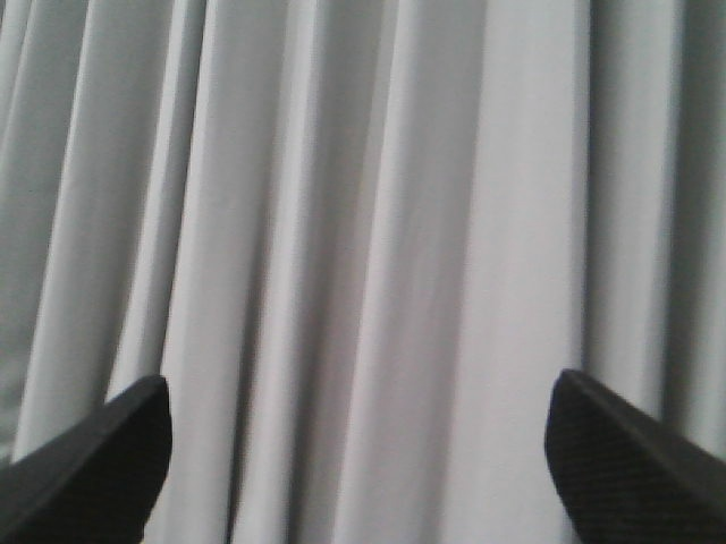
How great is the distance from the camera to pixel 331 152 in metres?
0.638

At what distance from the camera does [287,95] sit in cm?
67.8

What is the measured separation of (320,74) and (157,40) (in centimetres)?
25.3

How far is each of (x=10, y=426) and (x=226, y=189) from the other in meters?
0.415

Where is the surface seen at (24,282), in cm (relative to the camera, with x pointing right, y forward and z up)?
(-43.4, 71.0, -2.9)

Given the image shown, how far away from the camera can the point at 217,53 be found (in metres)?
0.636

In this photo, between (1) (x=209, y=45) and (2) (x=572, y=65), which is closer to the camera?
(2) (x=572, y=65)

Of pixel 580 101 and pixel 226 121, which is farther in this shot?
pixel 226 121

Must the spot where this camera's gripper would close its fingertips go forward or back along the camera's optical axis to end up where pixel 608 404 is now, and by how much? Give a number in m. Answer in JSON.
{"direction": "back", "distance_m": 0.020}

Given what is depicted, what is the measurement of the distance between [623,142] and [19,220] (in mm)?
716

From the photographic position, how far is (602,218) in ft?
1.904

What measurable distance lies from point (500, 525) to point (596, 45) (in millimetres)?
511

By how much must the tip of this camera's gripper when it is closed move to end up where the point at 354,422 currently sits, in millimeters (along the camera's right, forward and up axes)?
(-14, 465, -138)

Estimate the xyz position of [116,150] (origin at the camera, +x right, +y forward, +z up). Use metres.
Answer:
(-0.313, 0.697, 0.137)

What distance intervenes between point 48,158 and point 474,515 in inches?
26.31

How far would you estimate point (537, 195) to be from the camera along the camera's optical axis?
1.902ft

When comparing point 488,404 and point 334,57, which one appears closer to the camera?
point 488,404

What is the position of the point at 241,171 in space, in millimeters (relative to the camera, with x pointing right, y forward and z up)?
(-148, 653, 104)

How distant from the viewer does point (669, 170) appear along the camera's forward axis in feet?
1.820

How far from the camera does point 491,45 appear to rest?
0.631 m

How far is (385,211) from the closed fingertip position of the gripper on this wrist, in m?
0.485

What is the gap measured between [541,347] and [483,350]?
6.5 cm

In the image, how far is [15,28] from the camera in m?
0.712

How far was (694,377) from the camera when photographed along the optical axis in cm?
55.0

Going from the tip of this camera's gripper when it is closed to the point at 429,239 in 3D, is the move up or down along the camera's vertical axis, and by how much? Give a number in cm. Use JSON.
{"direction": "up", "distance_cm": 5.4}
